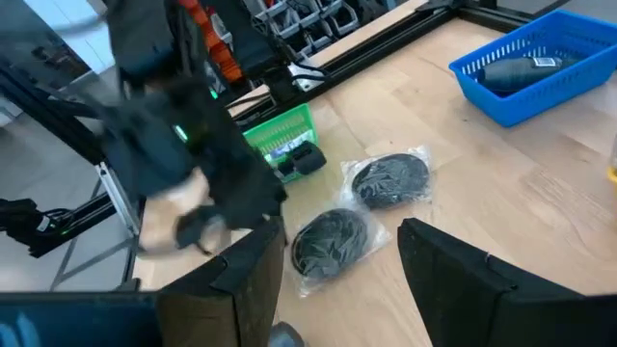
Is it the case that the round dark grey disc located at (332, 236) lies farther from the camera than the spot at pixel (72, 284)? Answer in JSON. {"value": false}
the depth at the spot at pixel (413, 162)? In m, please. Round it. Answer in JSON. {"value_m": 0.40}
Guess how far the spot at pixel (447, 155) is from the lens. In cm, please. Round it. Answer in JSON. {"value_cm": 39}
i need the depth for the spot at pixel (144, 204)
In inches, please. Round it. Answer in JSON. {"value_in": 25}
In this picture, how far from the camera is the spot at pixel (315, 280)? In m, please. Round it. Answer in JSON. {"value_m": 0.35}
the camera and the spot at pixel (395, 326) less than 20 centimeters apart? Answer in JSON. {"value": false}
